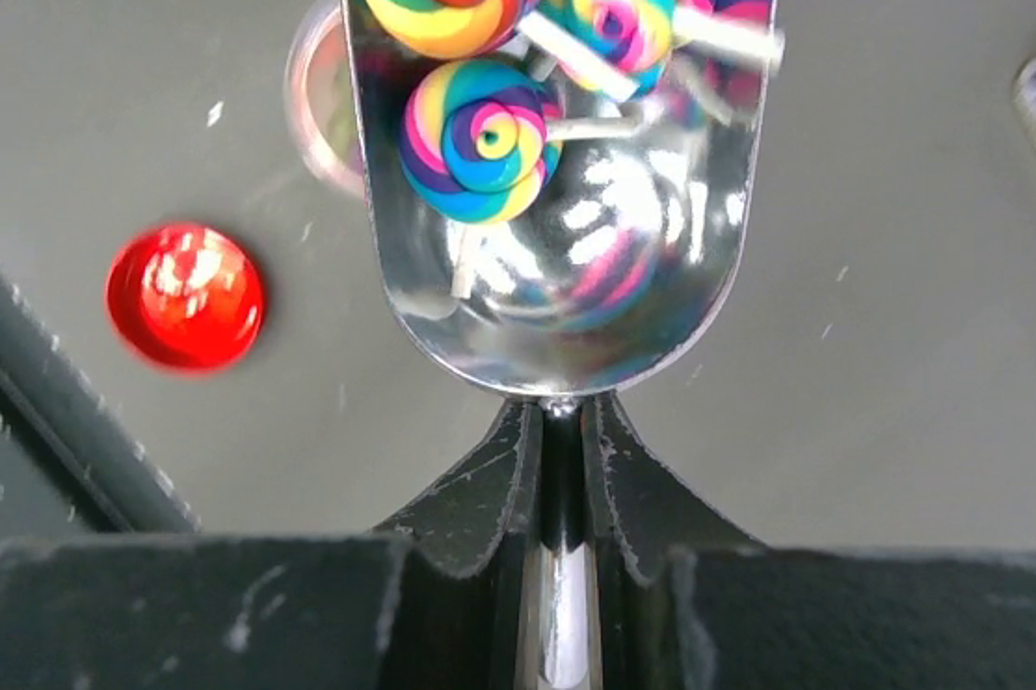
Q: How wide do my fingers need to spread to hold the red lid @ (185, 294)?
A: Roughly 66mm.
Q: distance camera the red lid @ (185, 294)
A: Roughly 317mm.
